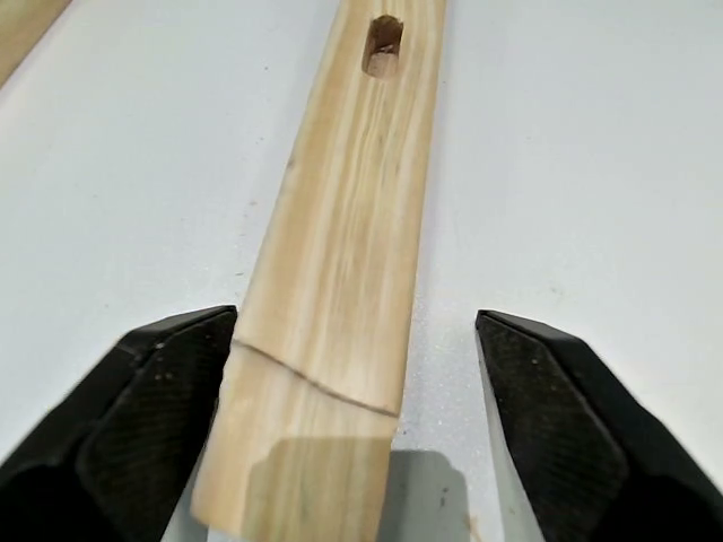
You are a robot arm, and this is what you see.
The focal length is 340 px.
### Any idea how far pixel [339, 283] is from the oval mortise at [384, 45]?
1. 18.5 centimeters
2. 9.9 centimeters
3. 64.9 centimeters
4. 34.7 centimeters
2.

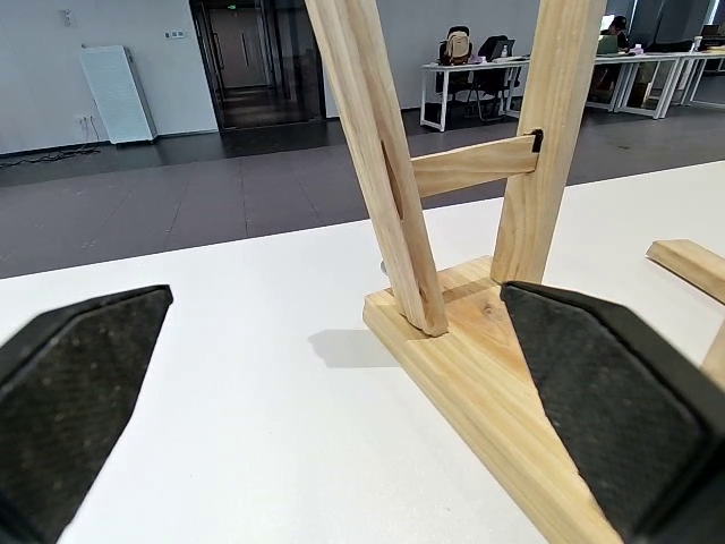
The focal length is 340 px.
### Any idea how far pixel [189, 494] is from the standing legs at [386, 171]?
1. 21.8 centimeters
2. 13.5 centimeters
1.

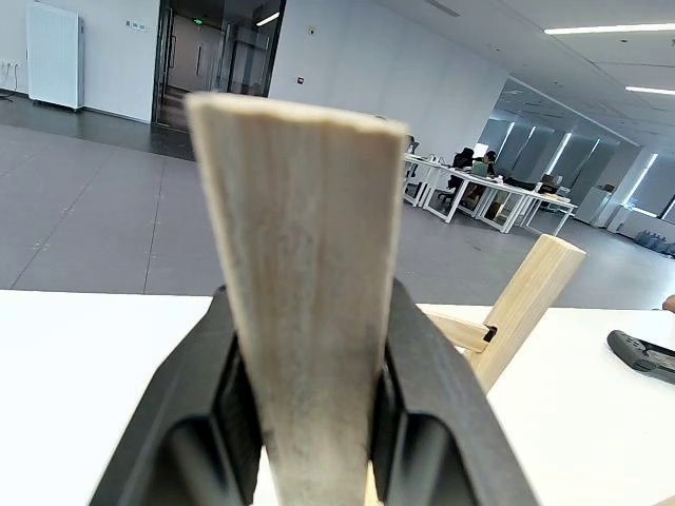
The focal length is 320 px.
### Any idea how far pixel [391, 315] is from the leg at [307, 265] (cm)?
2.3 centimeters

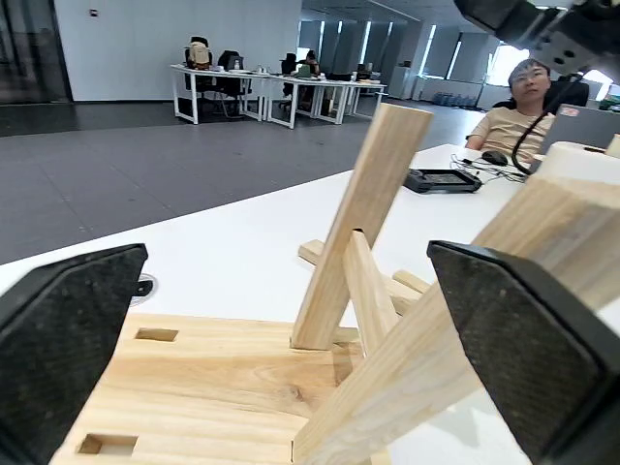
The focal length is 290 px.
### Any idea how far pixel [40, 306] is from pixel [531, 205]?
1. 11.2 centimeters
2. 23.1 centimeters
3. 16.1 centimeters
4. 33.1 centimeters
1.

